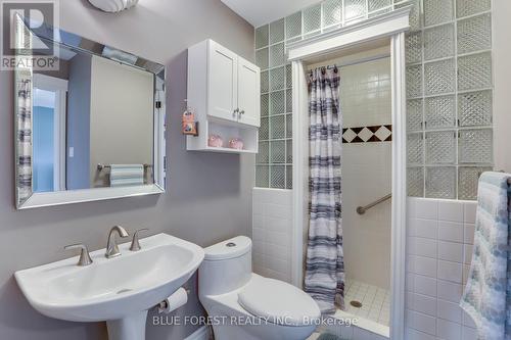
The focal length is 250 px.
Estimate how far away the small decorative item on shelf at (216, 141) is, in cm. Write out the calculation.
Endpoints: (207, 141), (223, 141)
Physical span: about 10.4 cm
Span in the image = 223 - 207 = 16 px
Distance = focal length * physical span / span in the image = 250 * 10.4 / 16 = 162.5 cm
